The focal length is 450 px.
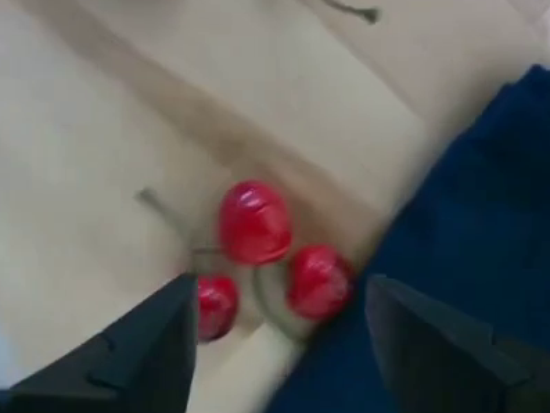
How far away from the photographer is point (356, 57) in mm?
147

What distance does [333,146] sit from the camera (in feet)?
0.501

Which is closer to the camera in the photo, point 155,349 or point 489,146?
point 155,349

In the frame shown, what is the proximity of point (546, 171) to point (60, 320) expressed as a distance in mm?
173

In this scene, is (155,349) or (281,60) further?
(281,60)

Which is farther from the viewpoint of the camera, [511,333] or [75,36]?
[511,333]

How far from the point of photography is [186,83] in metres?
0.145

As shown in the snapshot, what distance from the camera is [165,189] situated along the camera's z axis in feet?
0.498

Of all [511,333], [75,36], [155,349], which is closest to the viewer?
[155,349]

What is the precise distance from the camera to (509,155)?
0.481 ft

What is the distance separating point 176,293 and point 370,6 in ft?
0.358

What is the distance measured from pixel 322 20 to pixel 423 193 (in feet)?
0.213

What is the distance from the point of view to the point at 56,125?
145 mm

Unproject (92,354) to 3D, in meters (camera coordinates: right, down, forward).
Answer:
(-0.027, 0.021, 0.064)

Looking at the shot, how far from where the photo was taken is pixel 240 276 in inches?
6.30

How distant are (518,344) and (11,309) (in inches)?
6.23

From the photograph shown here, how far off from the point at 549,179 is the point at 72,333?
0.171 meters

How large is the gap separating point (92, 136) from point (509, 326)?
157 mm

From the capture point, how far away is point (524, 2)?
148 millimetres

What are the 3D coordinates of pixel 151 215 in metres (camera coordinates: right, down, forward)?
(-0.043, 0.003, 0.153)

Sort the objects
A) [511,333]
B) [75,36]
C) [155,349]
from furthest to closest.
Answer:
[511,333]
[75,36]
[155,349]

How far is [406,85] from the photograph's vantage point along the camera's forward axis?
5.92 inches

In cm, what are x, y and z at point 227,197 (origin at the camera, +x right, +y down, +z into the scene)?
(-1.6, -0.3, 15.0)
